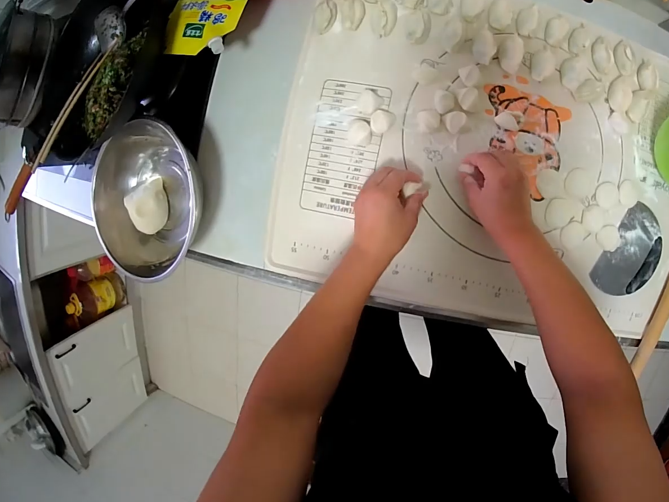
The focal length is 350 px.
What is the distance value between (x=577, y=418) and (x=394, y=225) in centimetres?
30.0

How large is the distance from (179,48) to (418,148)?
38.4 centimetres

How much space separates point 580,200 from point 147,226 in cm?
70.0

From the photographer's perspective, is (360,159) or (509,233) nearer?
(509,233)

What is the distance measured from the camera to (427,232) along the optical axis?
473 mm

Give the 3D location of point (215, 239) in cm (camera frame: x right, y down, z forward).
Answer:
(-20.3, -1.8, 56.3)

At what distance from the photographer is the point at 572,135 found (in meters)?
0.388

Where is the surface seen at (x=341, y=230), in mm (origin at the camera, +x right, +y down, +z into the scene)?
(10, -30, 505)

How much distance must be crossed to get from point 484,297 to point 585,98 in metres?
0.342

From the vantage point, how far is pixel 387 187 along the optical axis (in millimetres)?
396

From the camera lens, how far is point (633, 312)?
0.420 meters

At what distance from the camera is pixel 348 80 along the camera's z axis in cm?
45.6

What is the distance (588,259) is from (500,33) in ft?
1.213

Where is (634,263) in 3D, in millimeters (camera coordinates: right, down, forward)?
(474, 27, 397)

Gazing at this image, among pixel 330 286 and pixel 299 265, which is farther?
pixel 299 265

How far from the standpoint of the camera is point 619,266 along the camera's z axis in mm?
407

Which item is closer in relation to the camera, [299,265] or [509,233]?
[509,233]

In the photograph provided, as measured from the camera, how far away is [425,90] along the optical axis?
431 millimetres

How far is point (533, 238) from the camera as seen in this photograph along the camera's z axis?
348 millimetres

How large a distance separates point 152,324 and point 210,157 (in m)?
1.537

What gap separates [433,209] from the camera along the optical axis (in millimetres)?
463
